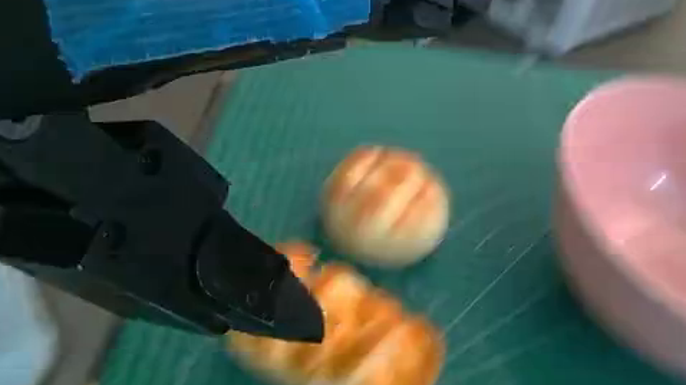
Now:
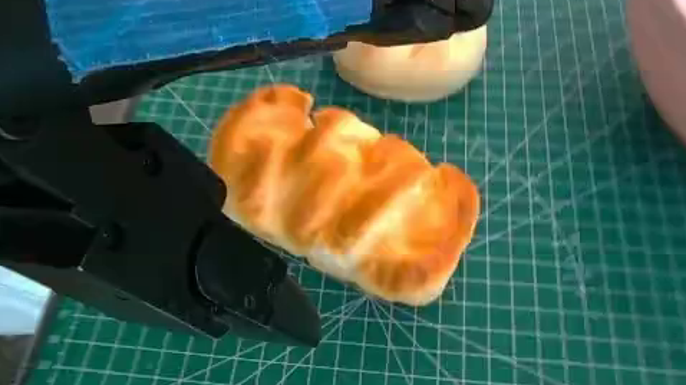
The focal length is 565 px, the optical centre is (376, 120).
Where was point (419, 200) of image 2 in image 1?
[397, 351]
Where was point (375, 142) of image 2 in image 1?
[365, 297]
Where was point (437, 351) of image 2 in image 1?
out of view
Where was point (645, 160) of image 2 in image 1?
[561, 328]
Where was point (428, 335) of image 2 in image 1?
out of view
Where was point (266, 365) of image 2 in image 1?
out of view
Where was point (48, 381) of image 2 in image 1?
out of view
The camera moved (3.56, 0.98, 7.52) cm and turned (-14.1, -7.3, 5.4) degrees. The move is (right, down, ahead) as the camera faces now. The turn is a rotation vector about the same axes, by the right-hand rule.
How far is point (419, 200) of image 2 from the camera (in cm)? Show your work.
In image 1: (397, 351)
Lens distortion: small
Corrected for the turn = (397, 351) rotated by (14.1, 7.3, -5.4) degrees = (481, 197)
Disparity in x = 481 - 419 = 62 px
Pixels from centre = 481 - 376 = 105 px
Depth = (focal length * move right - pixels from centre * move ahead) / disparity = (565 * 3.56 - 105 * 7.52) / 62 = (2011.4 - 789.6) / 62 = 1221.8 / 62 = 19.7 cm
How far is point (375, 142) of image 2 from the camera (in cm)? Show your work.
In image 1: (365, 297)
Lens distortion: small
Corrected for the turn = (365, 297) rotated by (14.1, 7.3, -5.4) degrees = (446, 150)
Disparity in x = 446 - 375 = 71 px
Pixels from centre = 446 - 376 = 70 px
Depth = (focal length * move right - pixels from centre * move ahead) / disparity = (565 * 3.56 - 70 * 7.52) / 71 = (2011.4 - 526.4) / 71 = 1485 / 71 = 20.9 cm
